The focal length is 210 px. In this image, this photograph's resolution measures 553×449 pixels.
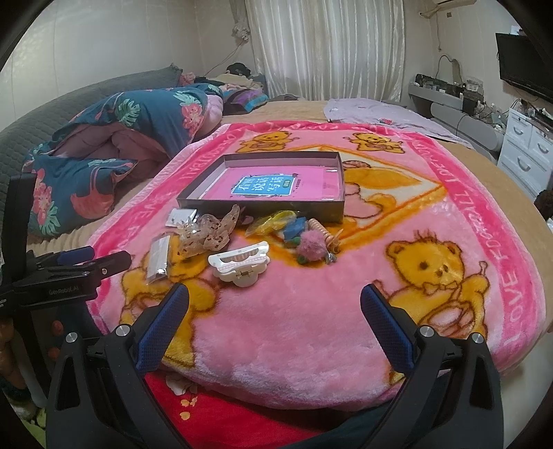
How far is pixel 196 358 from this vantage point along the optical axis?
210 mm

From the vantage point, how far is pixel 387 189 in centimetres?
39.2

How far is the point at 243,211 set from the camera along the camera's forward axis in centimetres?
33.9

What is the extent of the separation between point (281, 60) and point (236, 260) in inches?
115.36

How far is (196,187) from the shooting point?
1.445 ft

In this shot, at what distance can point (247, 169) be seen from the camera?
52.8 cm

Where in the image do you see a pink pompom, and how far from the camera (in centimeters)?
(311, 247), 25.3 centimeters

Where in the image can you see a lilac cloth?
(387, 114)

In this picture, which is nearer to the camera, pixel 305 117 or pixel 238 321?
pixel 238 321

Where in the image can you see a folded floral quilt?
[114, 145]

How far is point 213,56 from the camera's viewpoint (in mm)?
2132

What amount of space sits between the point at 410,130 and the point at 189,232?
3.179ft

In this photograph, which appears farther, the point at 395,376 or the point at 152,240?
the point at 152,240

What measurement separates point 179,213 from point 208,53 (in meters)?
3.042

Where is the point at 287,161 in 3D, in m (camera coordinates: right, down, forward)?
(0.032, -0.164, 0.510)

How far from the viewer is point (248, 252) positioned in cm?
25.5

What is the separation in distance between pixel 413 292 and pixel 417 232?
0.394 ft

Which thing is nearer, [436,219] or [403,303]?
[403,303]

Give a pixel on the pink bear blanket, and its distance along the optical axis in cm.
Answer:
[311,311], 21.6 cm

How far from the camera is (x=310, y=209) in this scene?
319 mm

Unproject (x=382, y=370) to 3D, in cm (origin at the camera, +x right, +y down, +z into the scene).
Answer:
(11.5, 15.2, 16.5)

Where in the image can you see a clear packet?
(158, 261)

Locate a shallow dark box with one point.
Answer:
(263, 207)
